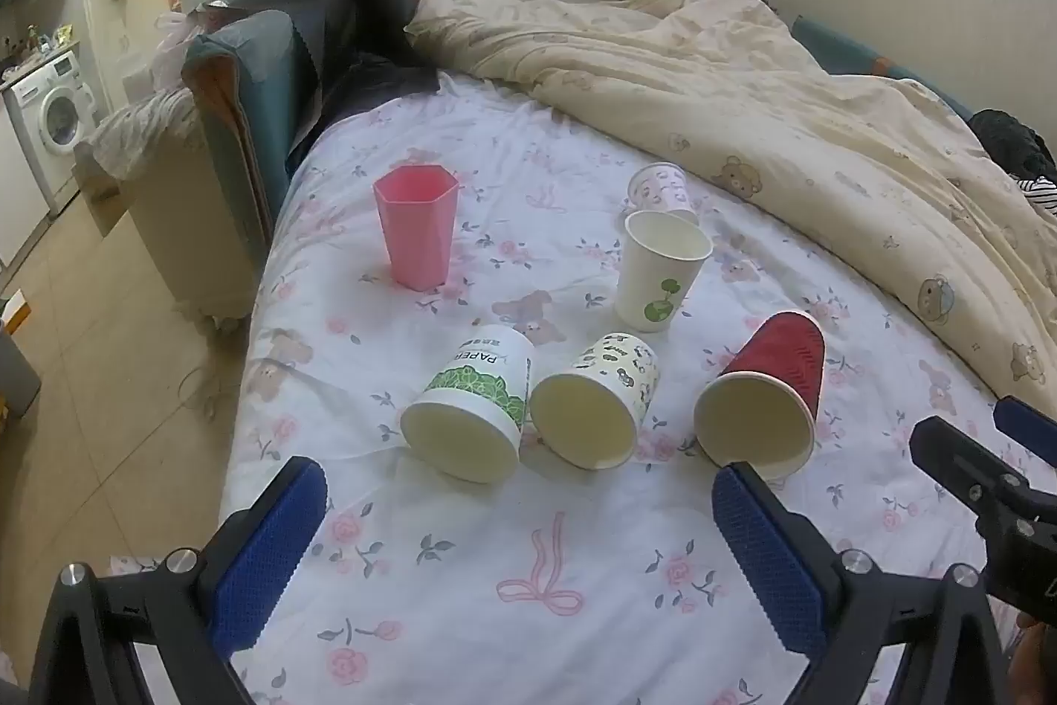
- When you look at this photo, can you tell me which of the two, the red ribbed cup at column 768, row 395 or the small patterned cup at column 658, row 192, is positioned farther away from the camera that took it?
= small patterned cup
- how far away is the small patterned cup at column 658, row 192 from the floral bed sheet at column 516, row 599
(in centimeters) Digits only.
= 38.6
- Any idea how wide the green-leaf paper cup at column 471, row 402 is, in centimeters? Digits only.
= 5.9
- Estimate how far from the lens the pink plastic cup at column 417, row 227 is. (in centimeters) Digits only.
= 33.8
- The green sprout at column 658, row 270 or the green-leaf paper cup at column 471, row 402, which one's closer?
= green-leaf paper cup
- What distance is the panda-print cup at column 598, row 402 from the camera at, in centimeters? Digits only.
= 24.9
